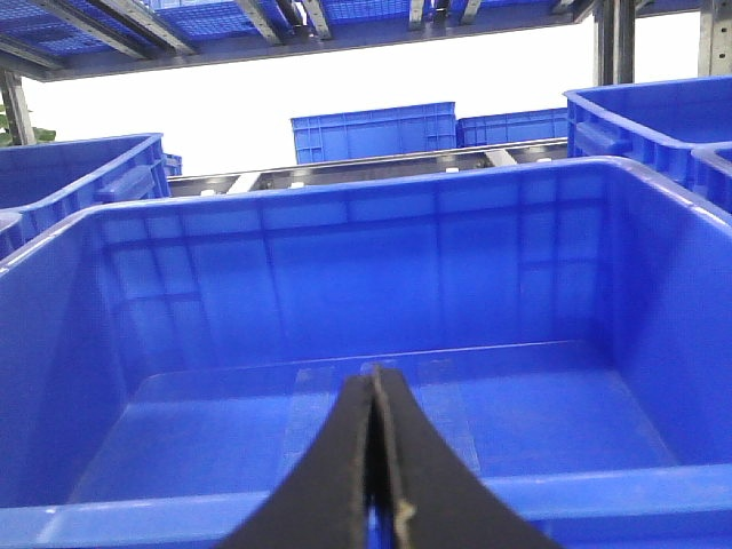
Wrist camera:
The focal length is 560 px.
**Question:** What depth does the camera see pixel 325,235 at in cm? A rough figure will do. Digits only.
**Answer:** 45

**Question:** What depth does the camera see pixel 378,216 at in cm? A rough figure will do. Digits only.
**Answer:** 44

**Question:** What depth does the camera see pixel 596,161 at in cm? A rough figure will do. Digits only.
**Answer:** 43

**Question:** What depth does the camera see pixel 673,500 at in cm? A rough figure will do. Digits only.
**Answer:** 15

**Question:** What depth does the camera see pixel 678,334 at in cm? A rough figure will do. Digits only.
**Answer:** 35

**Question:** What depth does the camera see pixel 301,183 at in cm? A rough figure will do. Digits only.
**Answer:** 112

